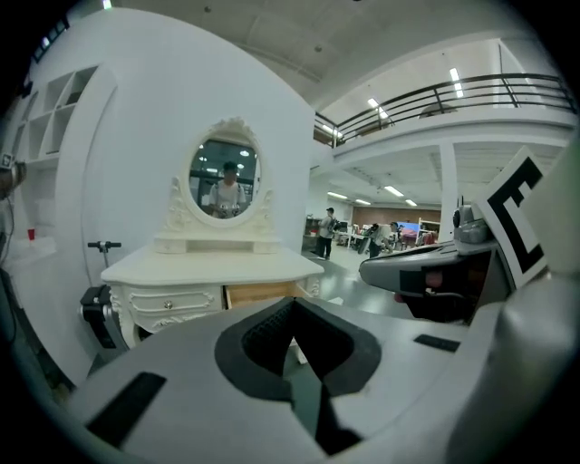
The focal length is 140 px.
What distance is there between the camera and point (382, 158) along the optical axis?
7.485 ft

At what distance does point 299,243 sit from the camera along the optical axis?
3.759 ft

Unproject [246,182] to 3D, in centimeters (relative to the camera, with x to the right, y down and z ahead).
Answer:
(-28.9, -30.9, 86.7)

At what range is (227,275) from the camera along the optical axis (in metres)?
0.48

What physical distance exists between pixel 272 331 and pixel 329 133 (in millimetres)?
4187

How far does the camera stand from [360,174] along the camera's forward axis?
369.1 cm

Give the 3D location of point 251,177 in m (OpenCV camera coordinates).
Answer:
(-0.262, -0.349, 0.877)

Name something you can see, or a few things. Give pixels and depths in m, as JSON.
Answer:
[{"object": "table", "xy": [213, 267], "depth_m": 0.526}]

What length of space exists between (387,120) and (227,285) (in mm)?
3704

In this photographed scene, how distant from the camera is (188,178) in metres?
0.65

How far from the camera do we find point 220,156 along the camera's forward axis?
0.76 metres

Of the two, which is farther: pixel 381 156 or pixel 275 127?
pixel 381 156

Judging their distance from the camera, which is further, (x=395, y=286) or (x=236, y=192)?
(x=236, y=192)

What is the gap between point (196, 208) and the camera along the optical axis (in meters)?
0.70

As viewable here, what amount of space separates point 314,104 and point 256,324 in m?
5.59

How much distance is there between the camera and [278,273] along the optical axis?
22.54 inches

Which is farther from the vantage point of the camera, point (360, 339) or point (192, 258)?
point (192, 258)

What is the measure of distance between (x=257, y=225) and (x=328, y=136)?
3.58 meters
